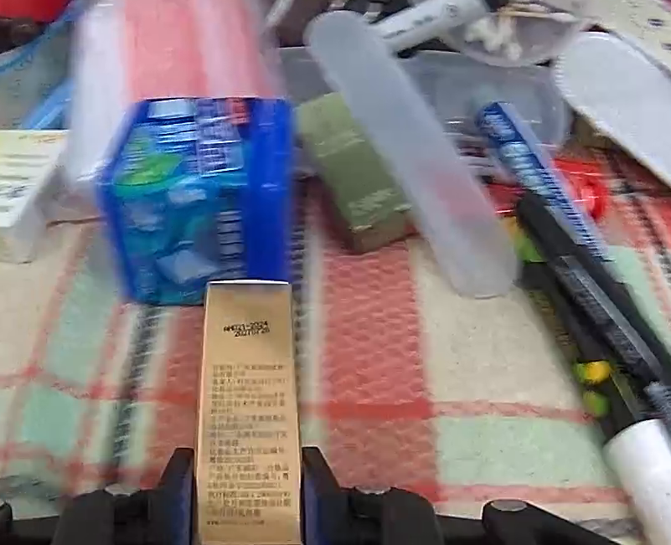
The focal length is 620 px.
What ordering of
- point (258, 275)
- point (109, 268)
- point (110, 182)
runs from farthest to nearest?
point (109, 268)
point (258, 275)
point (110, 182)

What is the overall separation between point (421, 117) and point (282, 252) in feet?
0.285

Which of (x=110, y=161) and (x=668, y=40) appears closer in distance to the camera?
(x=110, y=161)

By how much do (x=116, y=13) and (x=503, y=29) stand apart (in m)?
0.170

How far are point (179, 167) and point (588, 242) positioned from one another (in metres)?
0.137

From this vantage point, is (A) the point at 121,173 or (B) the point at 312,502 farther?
(A) the point at 121,173

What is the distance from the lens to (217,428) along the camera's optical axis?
0.407 ft

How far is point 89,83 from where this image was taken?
0.823 ft

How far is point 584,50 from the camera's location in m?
0.280

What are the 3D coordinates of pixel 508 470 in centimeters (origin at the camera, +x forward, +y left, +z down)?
(17.1, -5.1, 5.6)

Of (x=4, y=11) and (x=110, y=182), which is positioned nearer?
(x=110, y=182)

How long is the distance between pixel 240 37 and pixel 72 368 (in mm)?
148

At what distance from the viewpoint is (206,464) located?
117 mm

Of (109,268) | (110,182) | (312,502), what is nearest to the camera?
(312,502)

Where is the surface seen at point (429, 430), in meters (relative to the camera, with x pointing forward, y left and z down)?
(0.180, -0.028, 0.046)

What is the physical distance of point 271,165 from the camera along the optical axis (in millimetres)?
182

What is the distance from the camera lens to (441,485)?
167 millimetres

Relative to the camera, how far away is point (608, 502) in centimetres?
16.4

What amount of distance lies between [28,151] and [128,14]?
0.249ft

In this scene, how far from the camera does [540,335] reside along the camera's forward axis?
0.683 feet

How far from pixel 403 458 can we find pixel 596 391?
0.217 ft

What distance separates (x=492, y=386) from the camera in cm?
19.2

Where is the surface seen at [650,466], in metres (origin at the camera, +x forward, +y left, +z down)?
(0.160, -0.093, 0.054)
